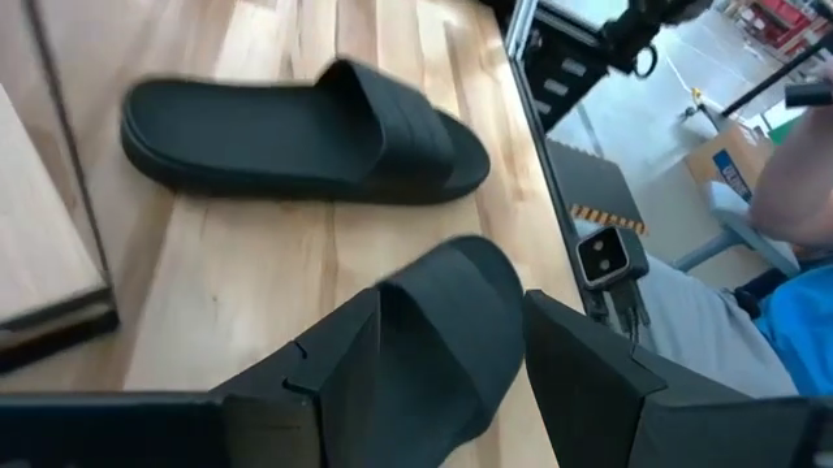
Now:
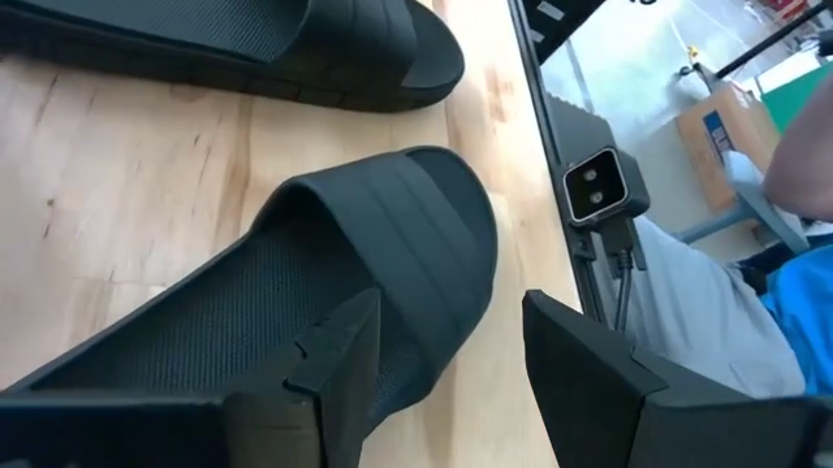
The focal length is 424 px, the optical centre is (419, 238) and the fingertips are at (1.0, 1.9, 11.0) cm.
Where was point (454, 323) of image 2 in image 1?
[500, 374]
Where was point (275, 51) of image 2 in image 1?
[356, 173]
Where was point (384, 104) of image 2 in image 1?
[431, 200]
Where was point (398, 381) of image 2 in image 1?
[459, 424]
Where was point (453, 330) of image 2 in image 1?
[500, 380]
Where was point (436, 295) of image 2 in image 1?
[484, 352]
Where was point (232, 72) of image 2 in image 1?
[327, 190]
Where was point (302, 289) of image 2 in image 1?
[390, 353]
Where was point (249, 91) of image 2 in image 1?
[332, 198]
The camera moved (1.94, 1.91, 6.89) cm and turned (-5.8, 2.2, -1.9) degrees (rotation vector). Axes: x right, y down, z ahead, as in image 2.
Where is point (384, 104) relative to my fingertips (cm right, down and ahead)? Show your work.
Match in image 1: (431, 200)
Lens distortion: small
With the camera's turn undone = (431, 200) rotated by (5.8, -2.2, 1.9) degrees = (417, 156)
Disparity in y = 156 − 104 = 52 px
Pixels from centre = 156 − 238 = -82 px
Depth = (focal length × move down − pixels from centre × move ahead) / disparity = (424 × 1.91 − (-82) × 6.89) / 52 = (809.84 − (-564.98)) / 52 = 1374.82 / 52 = 26.4 cm
Right of the camera = (x − centre x) × depth / focal length = (384 − 419) × 26.4 / 424 = -2.2 cm
Down from the camera = (y − centre y) × depth / focal length = (104 − 238) × 26.4 / 424 = -8.3 cm
From the fingertips = (right, down, depth) − fingertips = (-2.2, -8.3, 26.4) − (1.0, 1.9, 11.0) = (-3.2, -10.2, 15.4) cm
Between the fingers? no
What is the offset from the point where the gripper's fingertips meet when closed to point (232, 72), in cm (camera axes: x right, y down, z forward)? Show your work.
Match in image 1: (327, 190)
Lens distortion: small
With the camera's turn undone = (327, 190) rotated by (5.8, -2.2, 1.9) degrees = (310, 142)
Disparity in x = 310 − 232 = 78 px
Pixels from centre = 310 − 419 = -109 px
Depth = (focal length × move right − pixels from centre × move ahead) / disparity = (424 × 1.94 − (-109) × 6.89) / 78 = (822.56 − (-751.01)) / 78 = 1573.57 / 78 = 20.2 cm
Right of the camera ≈ -9.0 cm
Down from the camera ≈ -8.0 cm
From the fingertips = (right, down, depth) − fingertips = (-9.0, -8.0, 20.2) − (1.0, 1.9, 11.0) = (-10.0, -9.9, 9.2) cm
Between the fingers? no
